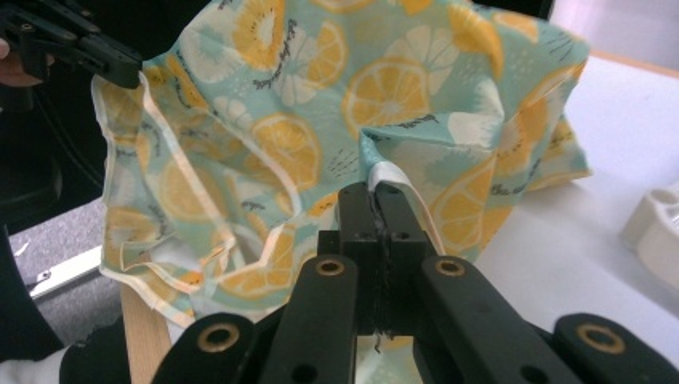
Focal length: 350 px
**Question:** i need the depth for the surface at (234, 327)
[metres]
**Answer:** 0.057 metres

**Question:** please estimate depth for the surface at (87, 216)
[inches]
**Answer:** 52.3 inches

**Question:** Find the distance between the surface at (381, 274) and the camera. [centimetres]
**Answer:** 8.1 centimetres

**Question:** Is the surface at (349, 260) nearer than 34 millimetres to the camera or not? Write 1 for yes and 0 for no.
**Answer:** 0

